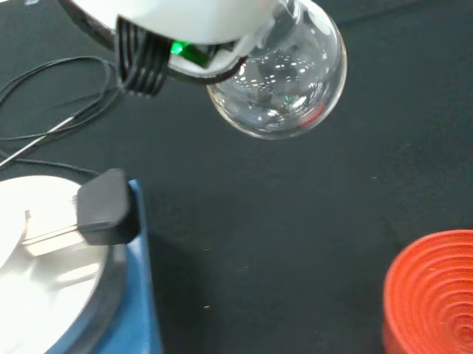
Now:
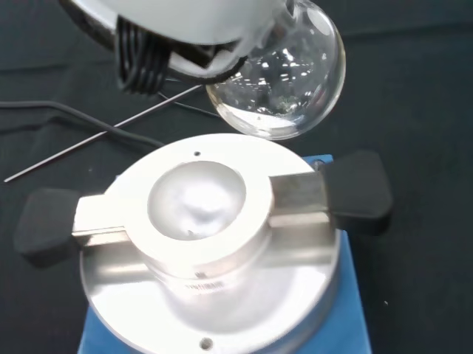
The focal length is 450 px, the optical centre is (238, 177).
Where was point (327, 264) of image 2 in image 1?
[91, 279]
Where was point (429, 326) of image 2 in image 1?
[242, 319]
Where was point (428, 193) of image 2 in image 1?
[245, 199]
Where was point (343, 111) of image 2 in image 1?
[175, 140]
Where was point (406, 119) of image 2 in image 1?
[228, 137]
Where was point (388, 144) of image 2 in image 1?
[213, 162]
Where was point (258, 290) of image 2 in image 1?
[24, 318]
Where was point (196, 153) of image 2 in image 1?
out of view
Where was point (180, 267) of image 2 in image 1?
out of view
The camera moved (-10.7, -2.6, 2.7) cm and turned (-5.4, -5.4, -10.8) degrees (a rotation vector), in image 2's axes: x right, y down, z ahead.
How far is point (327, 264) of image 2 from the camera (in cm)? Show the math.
Same point in image 1: (91, 279)
Lens distortion: small
With the camera's turn undone = (91, 279) rotated by (5.4, 5.4, 10.8) degrees = (126, 209)
Disparity in x = 126 - 327 = -201 px
Pixels from centre = 126 - 238 = -112 px
Depth = (focal length × move right - pixels from centre × move ahead) / disparity = (450 × (-10.7) - (-112) × 2.7) / (-201) = (-4815 - (-302.4)) / (-201) = -4512.6 / (-201) = 22.5 cm
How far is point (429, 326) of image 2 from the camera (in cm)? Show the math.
Same point in image 1: (242, 319)
Lens distortion: small
With the camera's turn undone = (242, 319) rotated by (5.4, 5.4, 10.8) degrees = (261, 276)
Disparity in x = 261 - 429 = -168 px
Pixels from centre = 261 - 238 = 23 px
Depth = (focal length × move right - pixels from centre × move ahead) / disparity = (450 × (-10.7) - 23 × 2.7) / (-168) = (-4815 - 62.1) / (-168) = -4877.1 / (-168) = 29.0 cm
